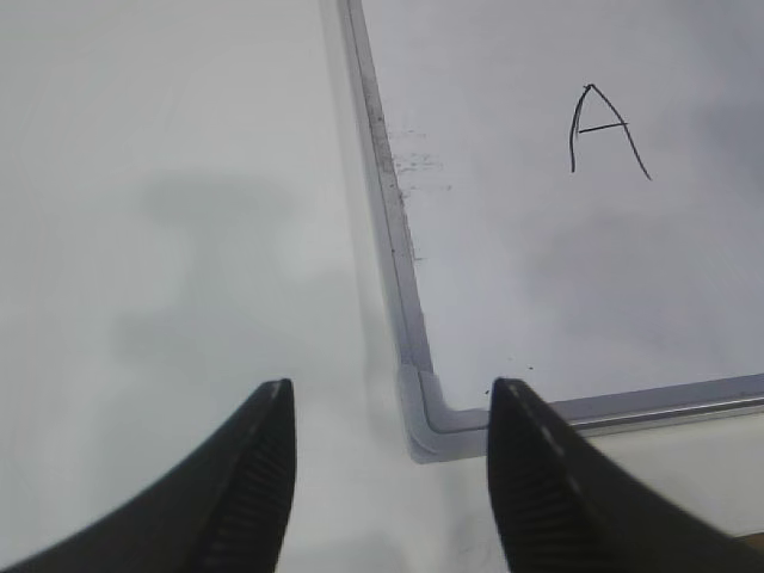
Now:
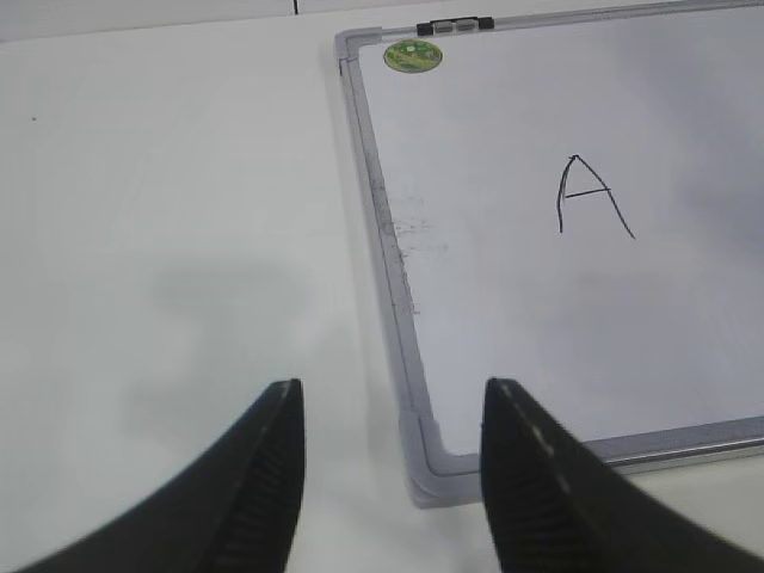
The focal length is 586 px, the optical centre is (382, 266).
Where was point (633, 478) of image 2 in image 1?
[635, 434]
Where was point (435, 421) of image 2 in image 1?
[434, 375]
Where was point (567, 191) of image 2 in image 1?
[581, 126]
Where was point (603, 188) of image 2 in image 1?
[619, 122]
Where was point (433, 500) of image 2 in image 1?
[432, 457]
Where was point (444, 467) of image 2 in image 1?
[444, 423]
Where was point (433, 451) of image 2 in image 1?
[433, 407]
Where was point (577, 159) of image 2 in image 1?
[592, 89]
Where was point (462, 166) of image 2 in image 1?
[468, 95]
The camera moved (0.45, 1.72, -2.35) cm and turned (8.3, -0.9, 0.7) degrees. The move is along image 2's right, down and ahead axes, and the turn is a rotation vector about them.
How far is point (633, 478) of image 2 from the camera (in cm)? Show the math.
In image 1: (635, 434)
Lens distortion: small
Without the rotation = (635, 434) rotated by (-8.3, 0.9, -0.7) degrees = (663, 529)
Parallax in y = 529 - 478 = 51 px
Pixels from centre = 529 - 266 = 263 px
Depth = (focal length * move down - pixels from centre * move ahead) / parallax = (586 * 1.72 - 263 * (-2.35)) / 51 = (1007.92 - (-618.05)) / 51 = 1625.97 / 51 = 31.9 cm
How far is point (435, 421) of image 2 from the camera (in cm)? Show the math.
In image 1: (434, 375)
Lens distortion: small
Without the rotation = (434, 375) rotated by (-8.3, 0.9, -0.7) degrees = (447, 465)
Parallax in y = 465 - 421 = 44 px
Pixels from centre = 465 - 266 = 199 px
Depth = (focal length * move down - pixels from centre * move ahead) / parallax = (586 * 1.72 - 199 * (-2.35)) / 44 = (1007.92 - (-467.65)) / 44 = 1475.57 / 44 = 33.5 cm
